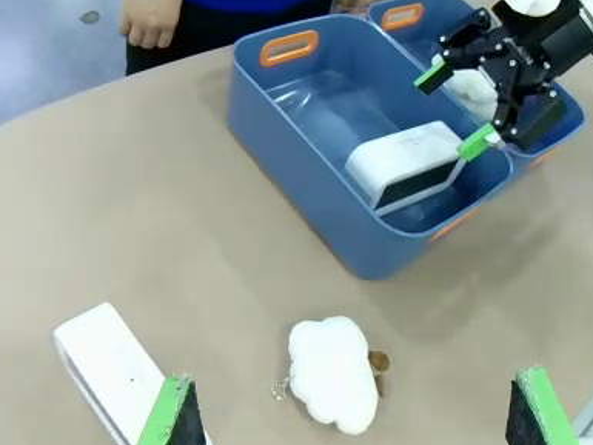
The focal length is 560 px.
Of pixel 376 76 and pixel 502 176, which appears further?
pixel 376 76

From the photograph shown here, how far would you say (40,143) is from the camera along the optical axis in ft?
1.761

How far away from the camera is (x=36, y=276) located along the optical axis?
459mm

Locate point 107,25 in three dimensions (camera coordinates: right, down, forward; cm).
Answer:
(-72.9, -74.2, 195.3)

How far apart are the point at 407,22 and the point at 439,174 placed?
281 millimetres

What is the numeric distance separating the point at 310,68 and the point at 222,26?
219 millimetres

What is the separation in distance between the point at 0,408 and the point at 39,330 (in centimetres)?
7.6

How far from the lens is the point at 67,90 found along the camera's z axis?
174.1 cm

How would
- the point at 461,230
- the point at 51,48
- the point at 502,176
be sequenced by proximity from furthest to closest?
1. the point at 51,48
2. the point at 461,230
3. the point at 502,176

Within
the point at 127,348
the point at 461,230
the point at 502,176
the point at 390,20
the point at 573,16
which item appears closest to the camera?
the point at 127,348

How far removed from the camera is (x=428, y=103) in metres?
0.610

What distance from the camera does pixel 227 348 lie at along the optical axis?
0.467m

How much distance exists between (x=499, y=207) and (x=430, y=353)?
23.1cm

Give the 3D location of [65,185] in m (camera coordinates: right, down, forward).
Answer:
(-0.228, -0.037, 0.518)

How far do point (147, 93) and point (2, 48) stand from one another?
1.557m

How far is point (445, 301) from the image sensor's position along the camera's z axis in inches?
21.62

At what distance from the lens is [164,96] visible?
0.613 metres

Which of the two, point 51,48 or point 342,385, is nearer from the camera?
point 342,385

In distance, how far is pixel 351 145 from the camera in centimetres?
62.8

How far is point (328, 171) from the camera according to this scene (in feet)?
1.588

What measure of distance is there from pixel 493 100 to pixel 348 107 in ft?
0.654

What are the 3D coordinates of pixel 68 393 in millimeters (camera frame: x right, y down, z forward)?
(-186, 135, 411)

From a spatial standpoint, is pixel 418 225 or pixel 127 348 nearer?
pixel 127 348
